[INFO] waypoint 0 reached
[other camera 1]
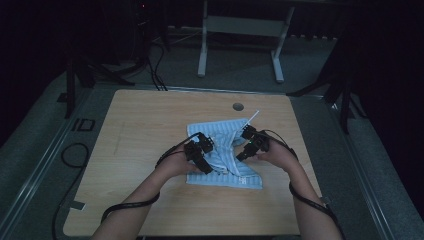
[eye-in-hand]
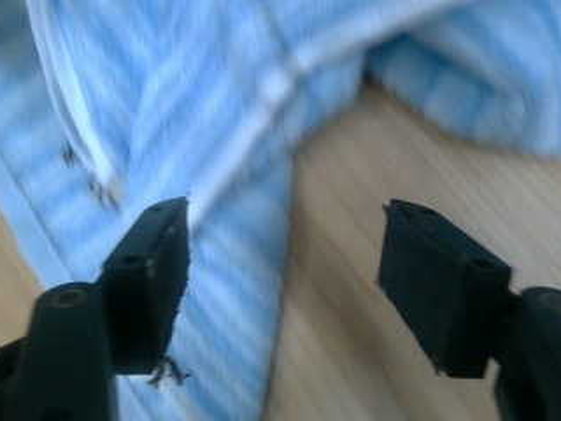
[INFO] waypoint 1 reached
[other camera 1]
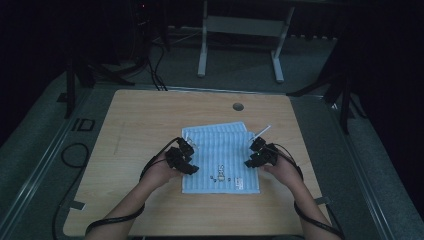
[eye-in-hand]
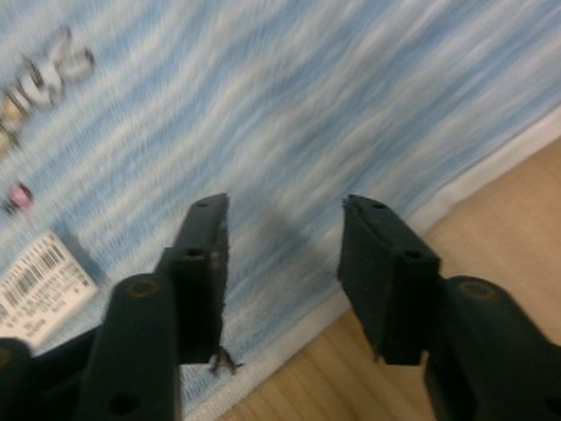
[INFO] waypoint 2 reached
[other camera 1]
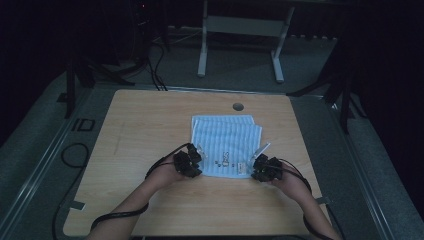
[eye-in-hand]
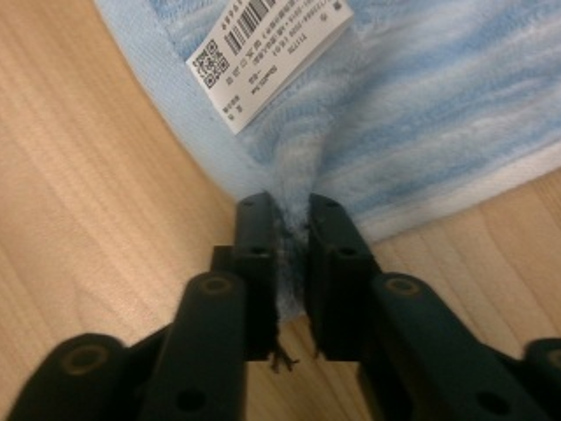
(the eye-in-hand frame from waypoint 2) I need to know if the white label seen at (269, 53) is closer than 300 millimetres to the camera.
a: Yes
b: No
a
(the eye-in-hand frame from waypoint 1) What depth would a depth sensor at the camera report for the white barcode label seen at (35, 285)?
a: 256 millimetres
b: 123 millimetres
b
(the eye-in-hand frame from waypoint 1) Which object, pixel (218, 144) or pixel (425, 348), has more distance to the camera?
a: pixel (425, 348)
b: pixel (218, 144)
b
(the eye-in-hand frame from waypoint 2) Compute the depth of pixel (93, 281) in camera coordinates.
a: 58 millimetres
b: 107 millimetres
b
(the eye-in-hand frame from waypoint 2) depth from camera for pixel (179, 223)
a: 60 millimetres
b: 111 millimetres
b
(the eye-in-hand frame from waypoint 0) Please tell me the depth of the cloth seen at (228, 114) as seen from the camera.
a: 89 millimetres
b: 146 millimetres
b
